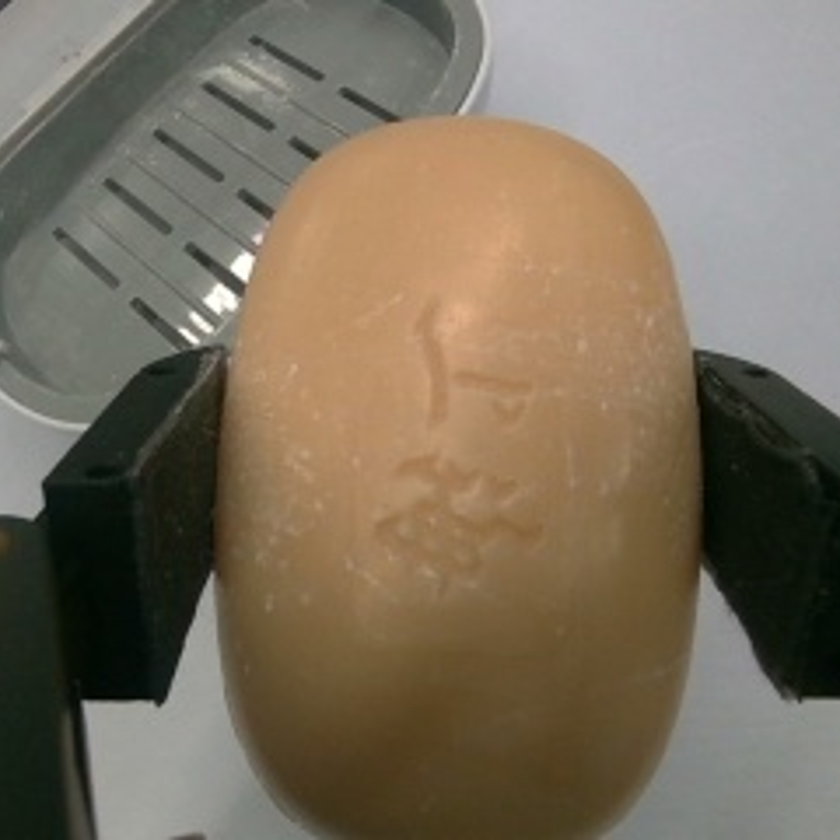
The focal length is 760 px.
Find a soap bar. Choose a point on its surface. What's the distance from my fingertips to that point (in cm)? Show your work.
Where the fingertips would meet: at (436, 387), depth ≈ 10.8 cm
Soap bar: at (460, 453), depth ≈ 7.5 cm
Forward = object depth - fingertip depth = 7.5 - 10.8 = -3.3 cm
Right of the fingertips ≈ 0.1 cm
Down from the fingertips ≈ 0.8 cm
Total distance = √(forward² + right² + down²) = √((-3.3)² + 0.1² + 0.8²) = 3.4 cm
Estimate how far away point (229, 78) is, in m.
0.177
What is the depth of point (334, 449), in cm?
7.7
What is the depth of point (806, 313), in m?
0.190
